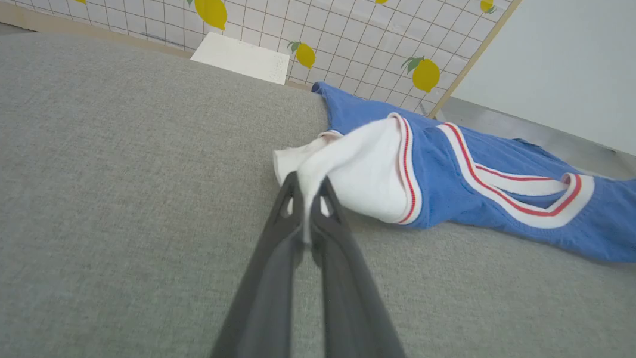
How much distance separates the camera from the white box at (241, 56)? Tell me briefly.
The white box at (241, 56) lies at roughly 688 millimeters from the camera.
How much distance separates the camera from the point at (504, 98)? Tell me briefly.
The point at (504, 98) lies at roughly 1075 millimeters from the camera.
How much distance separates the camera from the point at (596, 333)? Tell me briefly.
The point at (596, 333) lies at roughly 215 millimeters from the camera.
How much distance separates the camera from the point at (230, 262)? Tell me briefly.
The point at (230, 262) lies at roughly 160 millimeters from the camera.
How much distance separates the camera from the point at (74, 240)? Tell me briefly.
The point at (74, 240) lies at roughly 141 millimeters from the camera.
